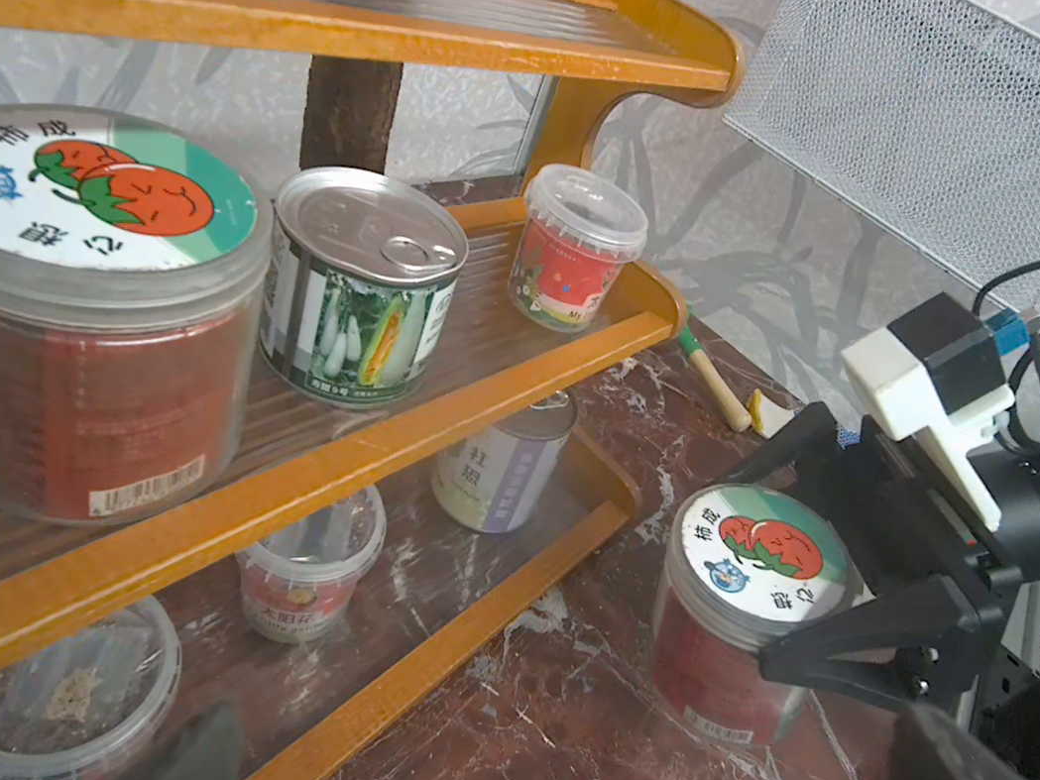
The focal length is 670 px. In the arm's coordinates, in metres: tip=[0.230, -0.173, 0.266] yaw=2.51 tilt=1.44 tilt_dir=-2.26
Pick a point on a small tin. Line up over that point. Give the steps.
Small tin: at (368, 258)
Going straight down, the gripper lands: below the image
Gap right in the image ≈ -0.061 m
Gap up in the image ≈ 0.177 m
Image right, in the arm's axes = (cos(yaw), sin(yaw)) = (cos(2.51), sin(2.51)) = (-0.807, 0.590)
Image up, in the arm's axes = (-sin(yaw), cos(yaw)) = (-0.590, -0.807)
Move = gap right × image right + gap up × image up = -0.061 × (-0.807, 0.590) + 0.177 × (-0.590, -0.807) = (-0.055, -0.179) m
Goal = tip + move = (0.230, -0.173) + (-0.055, -0.179) = (0.175, -0.352) m
Length of the move = √((-0.055)² + (-0.179)²) = 0.187 m
Lined up before the move (within 0.02 m)? 0.187 ≥ 0.02, so no
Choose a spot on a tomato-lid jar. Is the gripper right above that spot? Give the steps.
Tomato-lid jar: at (83, 233)
Going straight down, the gripper lands: below the image
Gap right in the image ≈ -0.118 m
Gap up in the image ≈ 0.102 m
Image right, in the arm's axes = (cos(yaw), sin(yaw)) = (cos(2.51), sin(2.51)) = (-0.807, 0.590)
Image up, in the arm's axes = (-sin(yaw), cos(yaw)) = (-0.590, -0.807)
Move = gap right × image right + gap up × image up = -0.118 × (-0.807, 0.590) + 0.102 × (-0.590, -0.807) = (0.035, -0.152) m
Goal = tip + move = (0.230, -0.173) + (0.035, -0.152) = (0.265, -0.325) m
Length of the move = √(0.035² + (-0.152)²) = 0.156 m
Lined up (within 0.02 m)? 0.156 ≥ 0.02, so no
